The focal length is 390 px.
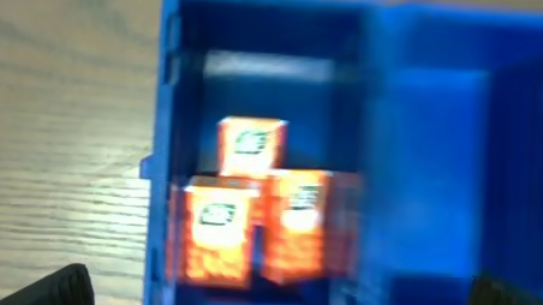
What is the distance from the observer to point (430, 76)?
0.839 feet

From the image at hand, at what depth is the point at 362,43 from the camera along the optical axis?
18.2 cm

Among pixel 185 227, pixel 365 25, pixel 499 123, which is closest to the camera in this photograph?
pixel 365 25

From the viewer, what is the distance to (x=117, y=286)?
24.3 centimetres

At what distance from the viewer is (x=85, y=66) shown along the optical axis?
9.73 inches

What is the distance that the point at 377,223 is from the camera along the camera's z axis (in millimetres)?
168

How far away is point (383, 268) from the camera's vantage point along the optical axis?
0.168 m

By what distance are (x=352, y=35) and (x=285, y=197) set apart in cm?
9.4

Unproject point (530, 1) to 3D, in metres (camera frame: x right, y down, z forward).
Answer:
(0.179, -0.104, 0.265)

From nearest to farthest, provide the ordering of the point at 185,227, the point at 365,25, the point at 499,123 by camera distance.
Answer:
1. the point at 365,25
2. the point at 185,227
3. the point at 499,123

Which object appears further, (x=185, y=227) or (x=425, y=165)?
(x=425, y=165)

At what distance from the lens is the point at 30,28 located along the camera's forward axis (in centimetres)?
24.6

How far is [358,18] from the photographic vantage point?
7.22 inches

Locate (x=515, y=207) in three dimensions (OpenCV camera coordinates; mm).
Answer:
(137, 31, 216)

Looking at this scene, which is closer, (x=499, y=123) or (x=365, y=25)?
(x=365, y=25)

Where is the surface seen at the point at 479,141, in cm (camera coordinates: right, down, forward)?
(13.7, -0.8, 25.5)

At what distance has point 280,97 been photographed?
0.248 meters

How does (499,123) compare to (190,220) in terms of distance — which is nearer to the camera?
(190,220)

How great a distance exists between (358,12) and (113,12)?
16.1 cm

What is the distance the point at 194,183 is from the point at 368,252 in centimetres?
9.6

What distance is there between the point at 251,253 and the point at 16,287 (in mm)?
150

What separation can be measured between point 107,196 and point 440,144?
8.54 inches

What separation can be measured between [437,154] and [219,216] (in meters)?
0.148
